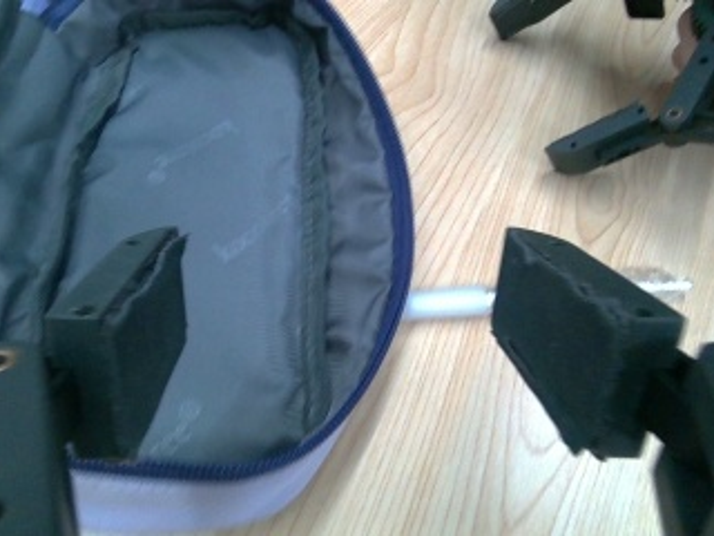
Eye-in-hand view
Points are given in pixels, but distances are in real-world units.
What's the distance between pixel column 219, row 476 and pixel column 157, row 472?
Answer:
1.5 cm
Estimate how far from the lens pixel column 219, row 476 is.
Answer:
11.5 cm
Which is at a greater distance from the camera, pixel column 157, row 472 or pixel column 168, row 161?
Answer:
pixel column 168, row 161
is pixel column 237, row 231 more distant from the lens than pixel column 204, row 456
Return a boolean.
Answer:
true
Tell me the distance from the camera to pixel column 224, row 407.
Answer:
15.1 cm
